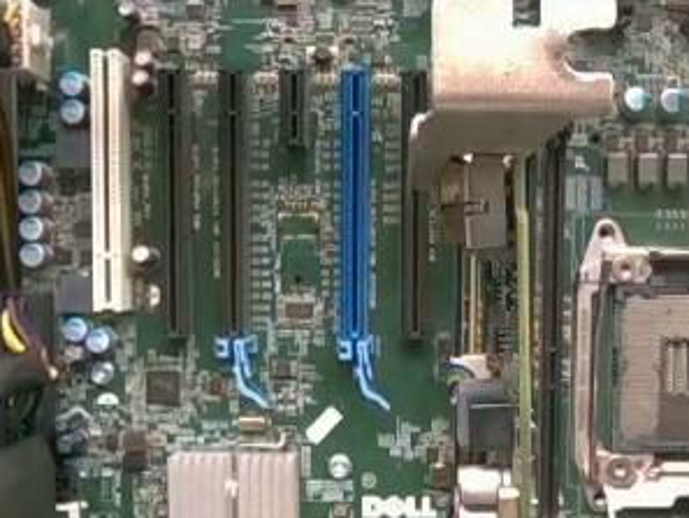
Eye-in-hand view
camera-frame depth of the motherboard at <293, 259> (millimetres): 320
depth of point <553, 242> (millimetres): 314
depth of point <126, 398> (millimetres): 322
